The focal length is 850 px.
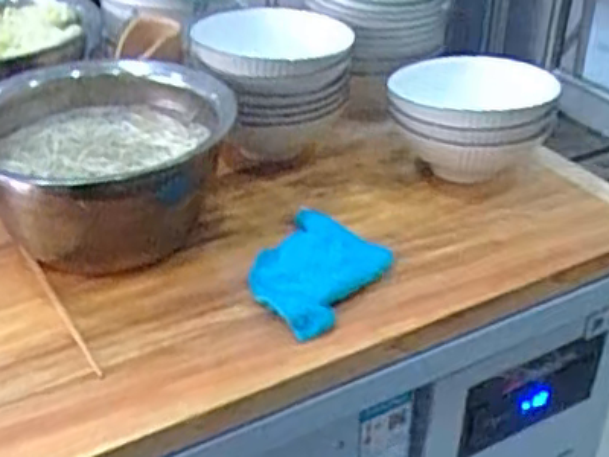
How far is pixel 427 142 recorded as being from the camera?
1.02 meters

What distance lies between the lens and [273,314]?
0.84m

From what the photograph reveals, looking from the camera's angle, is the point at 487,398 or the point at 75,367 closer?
the point at 75,367

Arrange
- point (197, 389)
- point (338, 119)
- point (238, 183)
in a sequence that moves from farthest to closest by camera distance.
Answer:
1. point (338, 119)
2. point (238, 183)
3. point (197, 389)

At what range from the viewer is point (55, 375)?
775mm

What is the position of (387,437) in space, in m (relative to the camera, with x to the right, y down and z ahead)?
(0.090, 0.228, 0.931)

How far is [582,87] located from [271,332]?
1750 mm

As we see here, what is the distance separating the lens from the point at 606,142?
8.829 ft

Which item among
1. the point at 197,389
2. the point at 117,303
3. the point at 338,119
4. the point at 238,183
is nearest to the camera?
the point at 197,389

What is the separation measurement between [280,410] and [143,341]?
14.7 cm

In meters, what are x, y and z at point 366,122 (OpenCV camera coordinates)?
(0.087, -0.149, 1.200)

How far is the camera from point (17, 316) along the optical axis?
837mm

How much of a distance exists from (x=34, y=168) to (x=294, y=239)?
0.29 m

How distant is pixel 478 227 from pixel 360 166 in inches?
7.46

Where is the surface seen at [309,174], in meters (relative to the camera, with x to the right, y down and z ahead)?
(0.007, -0.071, 1.124)

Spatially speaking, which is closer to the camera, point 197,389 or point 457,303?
point 197,389

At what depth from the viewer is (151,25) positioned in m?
1.11

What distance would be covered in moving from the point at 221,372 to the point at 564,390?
521 mm

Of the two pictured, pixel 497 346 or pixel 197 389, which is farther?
pixel 497 346

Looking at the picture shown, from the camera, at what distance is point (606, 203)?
3.373 ft

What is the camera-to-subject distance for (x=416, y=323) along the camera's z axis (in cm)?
84.6

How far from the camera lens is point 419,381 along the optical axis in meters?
0.89

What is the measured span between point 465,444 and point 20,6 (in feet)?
2.80
